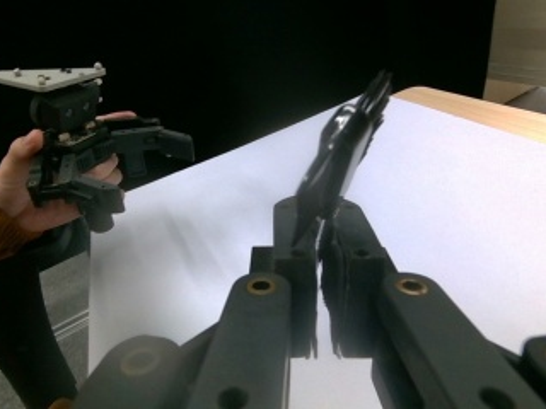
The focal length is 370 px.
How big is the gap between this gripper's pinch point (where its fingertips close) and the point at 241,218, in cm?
31.6

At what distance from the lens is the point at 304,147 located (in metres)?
0.532

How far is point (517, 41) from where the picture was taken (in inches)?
54.89

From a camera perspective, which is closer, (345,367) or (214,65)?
(345,367)

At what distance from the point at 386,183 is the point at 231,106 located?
0.611m

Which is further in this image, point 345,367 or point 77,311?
point 77,311

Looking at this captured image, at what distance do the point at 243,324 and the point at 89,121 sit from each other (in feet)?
1.120

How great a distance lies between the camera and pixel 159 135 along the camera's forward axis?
1.182 ft

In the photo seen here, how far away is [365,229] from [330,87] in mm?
993

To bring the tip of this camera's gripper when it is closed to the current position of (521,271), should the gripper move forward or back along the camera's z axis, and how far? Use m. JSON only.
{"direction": "forward", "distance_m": 0.158}

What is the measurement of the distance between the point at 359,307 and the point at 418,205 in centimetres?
31.2

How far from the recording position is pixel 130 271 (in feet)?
1.300

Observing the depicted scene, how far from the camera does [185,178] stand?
0.554 m

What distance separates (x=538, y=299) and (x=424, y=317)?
24.9cm

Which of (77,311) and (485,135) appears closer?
(485,135)

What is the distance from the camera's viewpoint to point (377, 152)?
467 millimetres

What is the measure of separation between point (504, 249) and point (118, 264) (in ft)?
1.241

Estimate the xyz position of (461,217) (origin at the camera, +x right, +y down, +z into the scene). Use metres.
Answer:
(0.173, 0.012, 0.334)

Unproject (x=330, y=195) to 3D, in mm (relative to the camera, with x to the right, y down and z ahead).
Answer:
(13, -2, 83)

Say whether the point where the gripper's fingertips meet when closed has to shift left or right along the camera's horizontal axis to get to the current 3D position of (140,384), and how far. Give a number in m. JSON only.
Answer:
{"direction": "left", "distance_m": 0.030}

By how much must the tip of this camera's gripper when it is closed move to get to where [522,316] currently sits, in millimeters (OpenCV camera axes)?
(156, 67, 130)

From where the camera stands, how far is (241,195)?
0.469 metres

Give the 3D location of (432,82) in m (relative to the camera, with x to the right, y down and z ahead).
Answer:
(0.512, -0.391, 1.170)

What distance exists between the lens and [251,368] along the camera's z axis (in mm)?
52

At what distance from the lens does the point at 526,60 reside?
1400mm

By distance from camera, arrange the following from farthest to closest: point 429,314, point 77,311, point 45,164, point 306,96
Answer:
1. point 77,311
2. point 306,96
3. point 45,164
4. point 429,314

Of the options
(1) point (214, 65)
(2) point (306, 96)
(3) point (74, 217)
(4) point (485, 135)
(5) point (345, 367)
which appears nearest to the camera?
(5) point (345, 367)
